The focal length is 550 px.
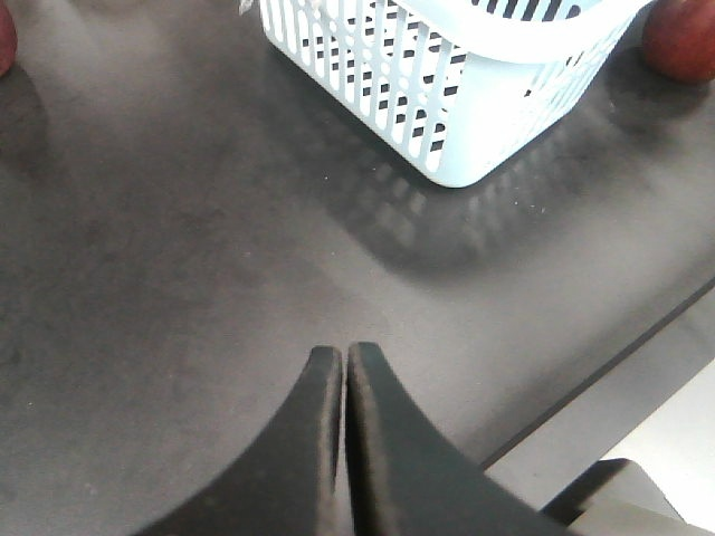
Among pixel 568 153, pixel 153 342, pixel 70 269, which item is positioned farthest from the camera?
pixel 568 153

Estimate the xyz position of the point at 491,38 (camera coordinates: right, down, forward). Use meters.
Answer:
(0.070, -0.098, 0.258)

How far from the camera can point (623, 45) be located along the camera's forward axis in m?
0.483

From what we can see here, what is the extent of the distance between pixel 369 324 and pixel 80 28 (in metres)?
0.354

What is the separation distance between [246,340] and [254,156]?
0.142 meters

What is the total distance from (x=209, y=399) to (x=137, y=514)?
0.065 meters

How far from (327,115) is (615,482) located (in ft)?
0.997

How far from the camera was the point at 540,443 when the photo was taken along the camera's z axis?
0.285m

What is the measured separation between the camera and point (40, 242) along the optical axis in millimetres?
355

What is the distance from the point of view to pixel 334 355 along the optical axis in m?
0.111

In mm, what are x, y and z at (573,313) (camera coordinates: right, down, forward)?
(146, 42, 347)

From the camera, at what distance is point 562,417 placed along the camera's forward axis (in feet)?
0.965

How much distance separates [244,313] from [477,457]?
0.158 meters

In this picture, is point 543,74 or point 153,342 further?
point 153,342

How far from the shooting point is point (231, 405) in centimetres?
30.8

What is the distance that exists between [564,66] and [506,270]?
130 millimetres

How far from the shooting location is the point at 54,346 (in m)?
0.321

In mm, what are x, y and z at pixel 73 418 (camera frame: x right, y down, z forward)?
(-147, 94, 301)

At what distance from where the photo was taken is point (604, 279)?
0.361 metres

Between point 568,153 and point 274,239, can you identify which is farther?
point 568,153

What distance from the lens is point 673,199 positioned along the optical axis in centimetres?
39.8

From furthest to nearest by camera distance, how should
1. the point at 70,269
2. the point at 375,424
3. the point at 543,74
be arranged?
the point at 70,269
the point at 543,74
the point at 375,424

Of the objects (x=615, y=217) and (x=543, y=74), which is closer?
(x=543, y=74)
